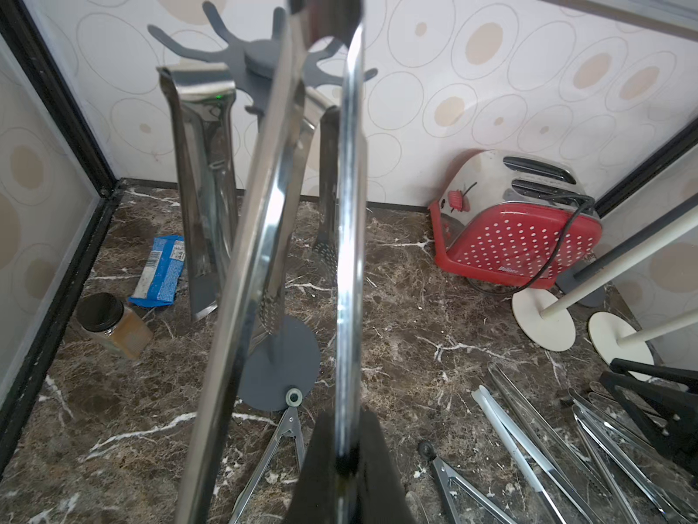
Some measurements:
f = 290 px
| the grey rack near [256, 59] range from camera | 13.2 cm. |
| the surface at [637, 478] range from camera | 47.0 cm. |
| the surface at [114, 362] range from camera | 40.6 cm. |
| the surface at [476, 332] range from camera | 56.5 cm. |
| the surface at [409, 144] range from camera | 62.0 cm. |
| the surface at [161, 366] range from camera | 41.6 cm. |
